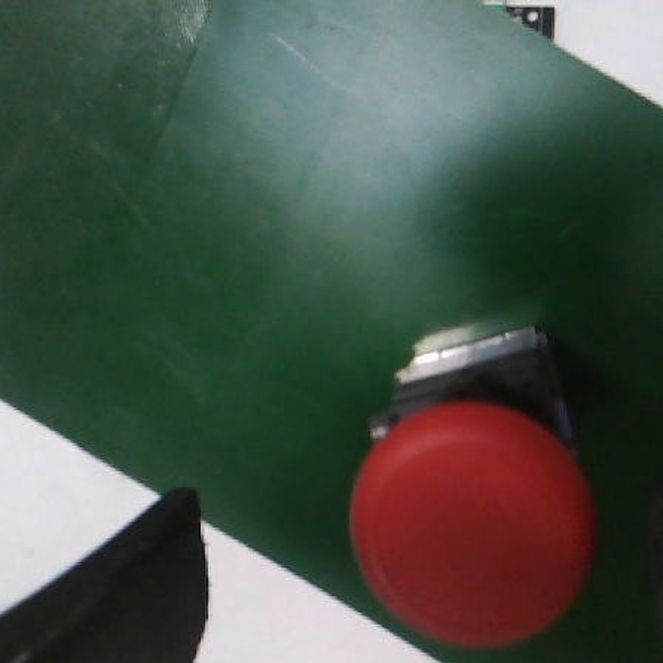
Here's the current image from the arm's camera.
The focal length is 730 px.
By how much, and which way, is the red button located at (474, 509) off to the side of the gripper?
0.5 cm right
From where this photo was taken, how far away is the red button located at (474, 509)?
11.7 cm
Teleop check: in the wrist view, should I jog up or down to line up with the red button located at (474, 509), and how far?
0.4 cm up
